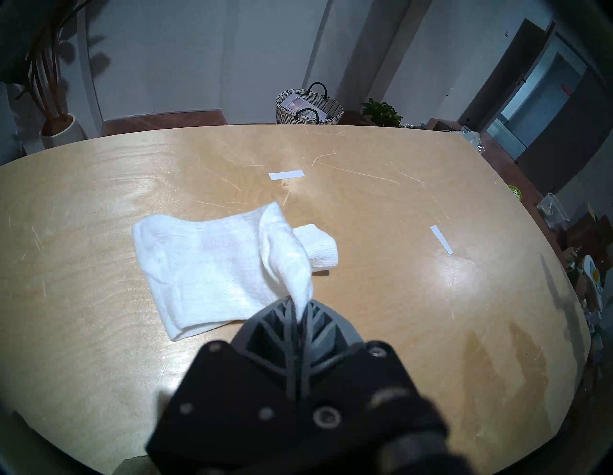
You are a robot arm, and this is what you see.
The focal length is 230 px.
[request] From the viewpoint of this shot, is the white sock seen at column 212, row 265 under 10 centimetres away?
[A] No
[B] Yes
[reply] [A] No
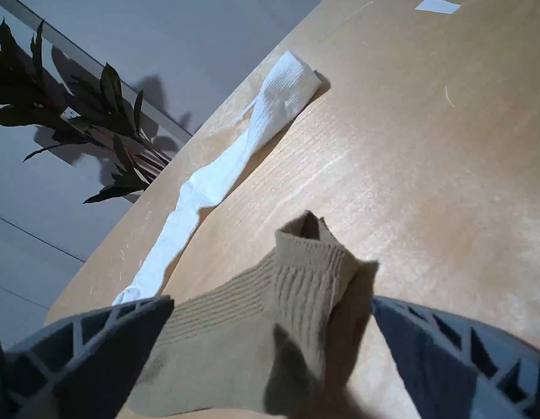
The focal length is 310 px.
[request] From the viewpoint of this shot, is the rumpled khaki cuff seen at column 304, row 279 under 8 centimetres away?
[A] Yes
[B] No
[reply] [B] No
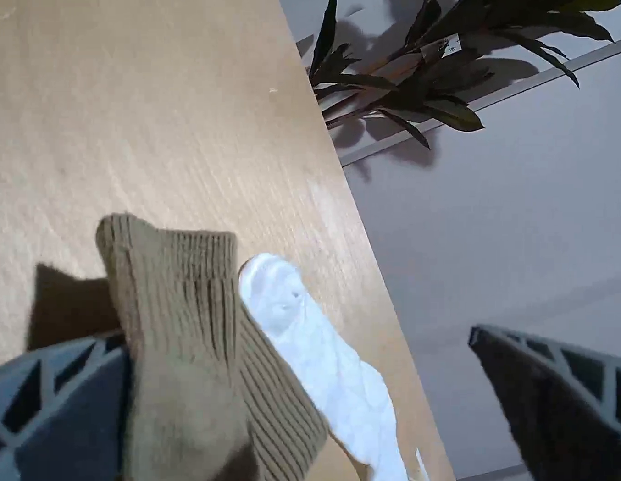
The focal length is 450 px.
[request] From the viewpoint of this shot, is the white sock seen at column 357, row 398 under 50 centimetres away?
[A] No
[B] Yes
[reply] [B] Yes
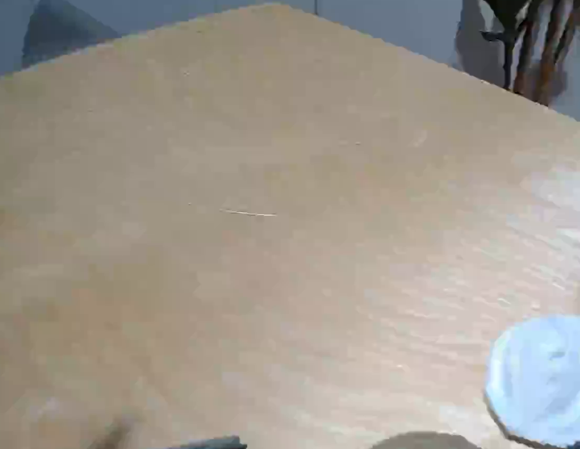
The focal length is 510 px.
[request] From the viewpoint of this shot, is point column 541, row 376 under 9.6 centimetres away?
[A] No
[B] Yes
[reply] [A] No
